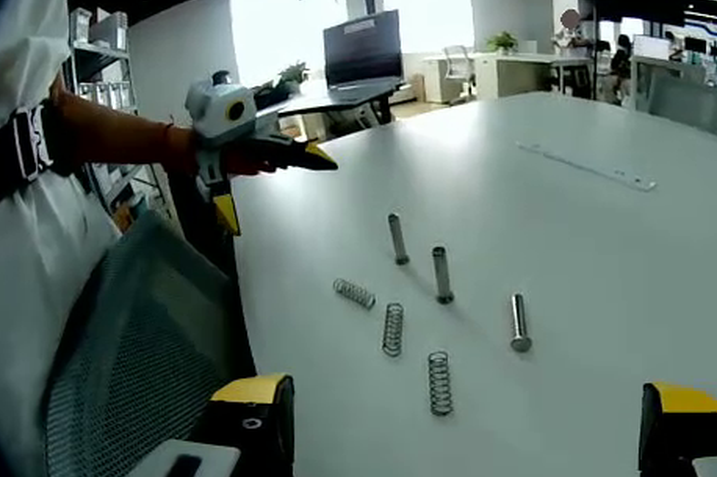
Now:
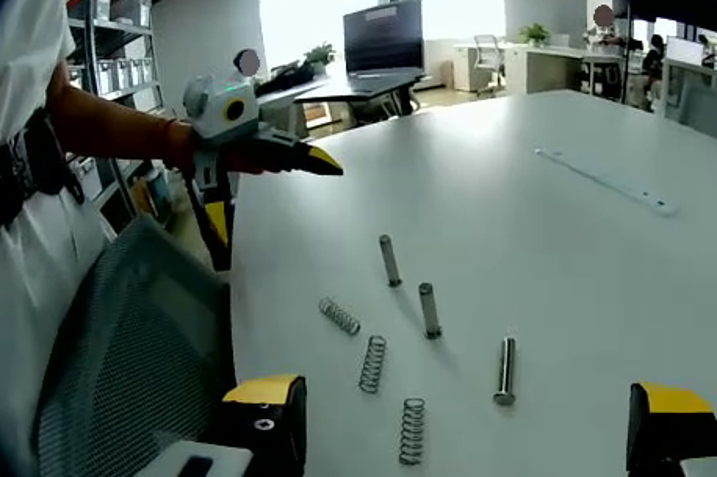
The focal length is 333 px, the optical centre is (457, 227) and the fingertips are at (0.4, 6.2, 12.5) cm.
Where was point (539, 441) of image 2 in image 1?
[559, 379]
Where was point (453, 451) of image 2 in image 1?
[480, 396]
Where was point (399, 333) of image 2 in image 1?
[414, 302]
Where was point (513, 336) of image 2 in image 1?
[520, 292]
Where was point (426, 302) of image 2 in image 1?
[439, 267]
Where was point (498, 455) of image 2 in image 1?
[523, 396]
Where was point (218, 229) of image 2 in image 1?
[228, 220]
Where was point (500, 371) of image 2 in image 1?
[512, 322]
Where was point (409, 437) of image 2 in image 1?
[437, 389]
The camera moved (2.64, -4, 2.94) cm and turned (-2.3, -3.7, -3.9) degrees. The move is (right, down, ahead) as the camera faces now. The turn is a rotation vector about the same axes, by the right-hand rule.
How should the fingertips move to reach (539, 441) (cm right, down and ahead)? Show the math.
In image 1: (559, 379)
Lens distortion: too large to triangulate
Depth by eye ≈ 19.7 cm
Right of the camera ≈ 5.8 cm
Down from the camera ≈ 15.3 cm
From the fingertips = (right, down, depth) - fingertips = (5.8, 15.3, 19.7) - (0.4, 6.2, 12.5) = (5.4, 9.1, 7.2) cm
Between the fingers? no
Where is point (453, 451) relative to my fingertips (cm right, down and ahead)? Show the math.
In image 1: (480, 396)
Lens distortion: too large to triangulate
Depth by eye ≈ 19.6 cm
Right of the camera ≈ -0.3 cm
Down from the camera ≈ 15.7 cm
From the fingertips = (right, down, depth) - fingertips = (-0.3, 15.7, 19.6) - (0.4, 6.2, 12.5) = (-0.7, 9.5, 7.1) cm
Between the fingers? no
